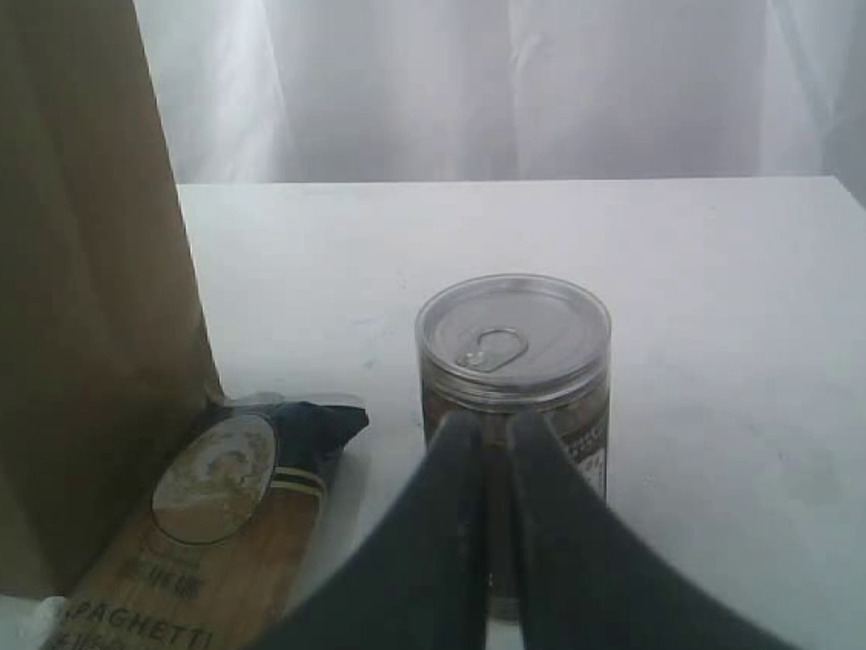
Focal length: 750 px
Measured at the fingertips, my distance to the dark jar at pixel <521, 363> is 15.5 centimetres.
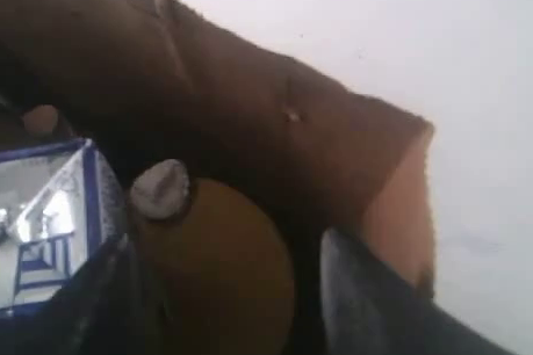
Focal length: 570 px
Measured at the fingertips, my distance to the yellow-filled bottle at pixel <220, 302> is 9.4 centimetres.
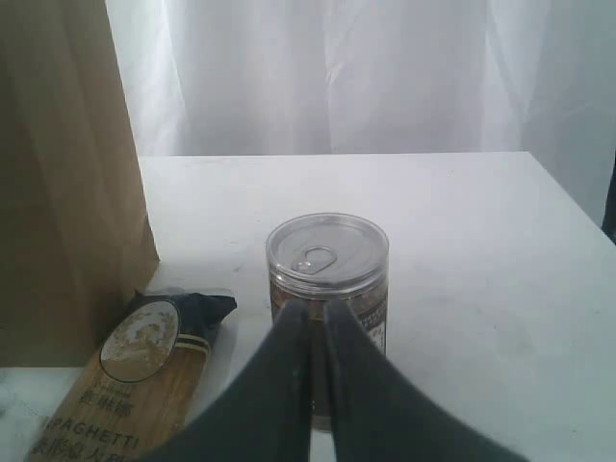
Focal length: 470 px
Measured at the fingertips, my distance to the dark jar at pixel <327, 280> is 14.5 centimetres.
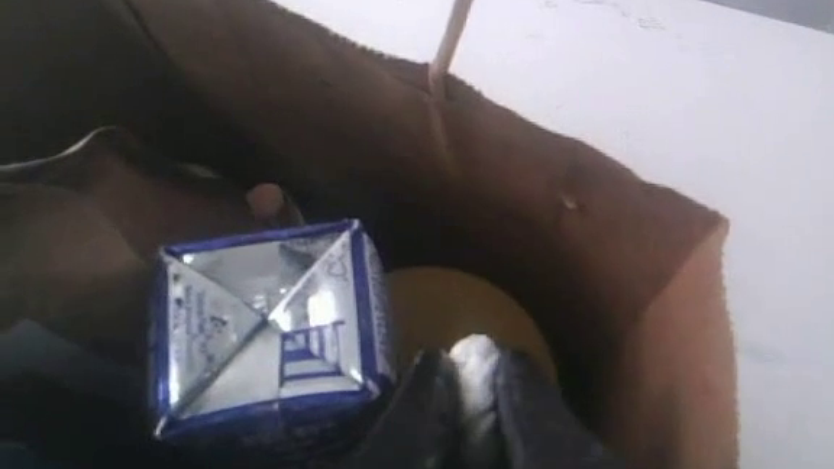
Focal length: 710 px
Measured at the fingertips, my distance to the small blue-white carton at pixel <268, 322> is 4.8 centimetres.
